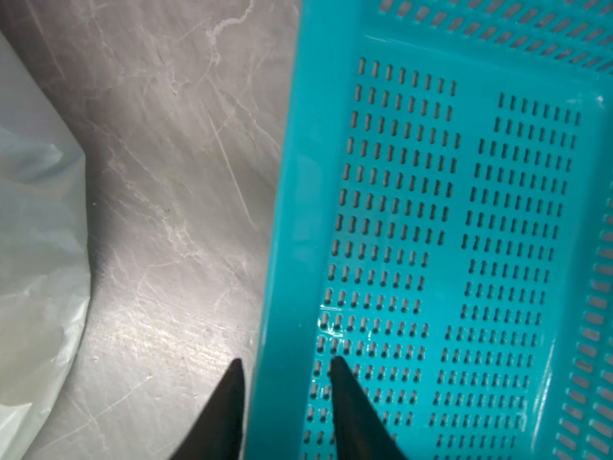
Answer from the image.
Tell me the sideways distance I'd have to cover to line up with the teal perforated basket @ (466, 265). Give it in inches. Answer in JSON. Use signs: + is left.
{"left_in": -4.6}
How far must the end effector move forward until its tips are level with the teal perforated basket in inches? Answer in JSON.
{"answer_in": 3.2}
